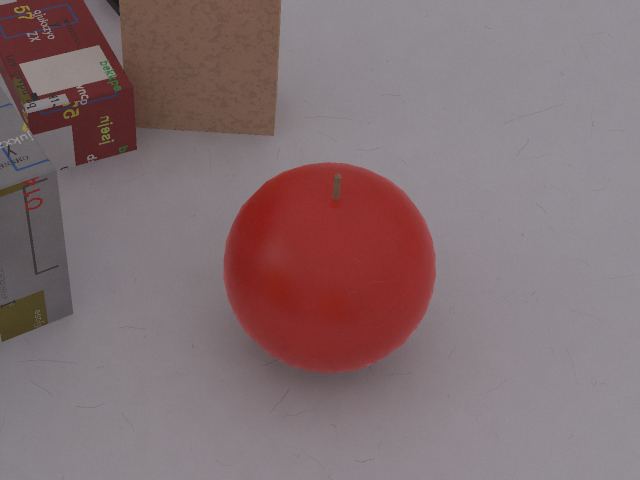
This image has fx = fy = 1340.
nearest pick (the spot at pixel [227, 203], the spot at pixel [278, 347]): spot at pixel [278, 347]
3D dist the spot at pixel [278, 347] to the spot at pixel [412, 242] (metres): 0.060
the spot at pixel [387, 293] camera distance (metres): 0.461
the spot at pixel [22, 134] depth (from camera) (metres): 0.472
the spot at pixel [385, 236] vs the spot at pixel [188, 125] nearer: spot at pixel [385, 236]
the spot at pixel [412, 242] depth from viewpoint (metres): 0.470
